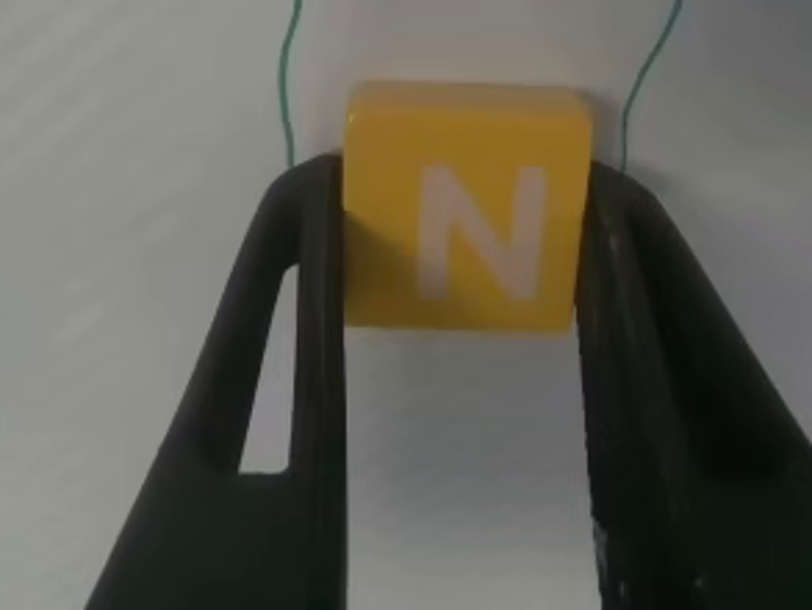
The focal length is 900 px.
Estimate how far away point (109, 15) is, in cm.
11.7
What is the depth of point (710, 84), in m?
0.12
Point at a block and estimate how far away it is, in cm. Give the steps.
Location: (466, 153)
Endpoints: (345, 206), (583, 206)
Apparent size = 583 - 345 = 238 px
Real size ~ 3.0 cm
Distance from the camera = focal length * real size / apparent size = 900 * 3.0 / 238 = 11.3 cm
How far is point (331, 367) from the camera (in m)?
0.09
